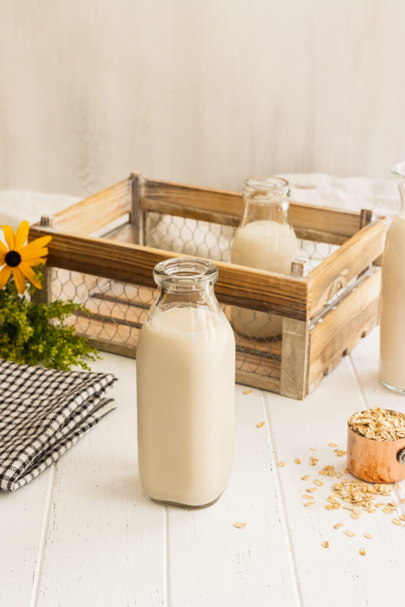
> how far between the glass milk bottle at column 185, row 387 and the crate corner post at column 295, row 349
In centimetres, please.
21.9 cm.
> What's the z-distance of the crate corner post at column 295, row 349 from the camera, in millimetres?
1119 mm.
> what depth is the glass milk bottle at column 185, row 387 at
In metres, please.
0.928 m.
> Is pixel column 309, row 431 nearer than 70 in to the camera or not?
Yes.
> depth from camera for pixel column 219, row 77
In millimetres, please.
1666 mm.
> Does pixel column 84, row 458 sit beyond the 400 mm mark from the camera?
Yes.
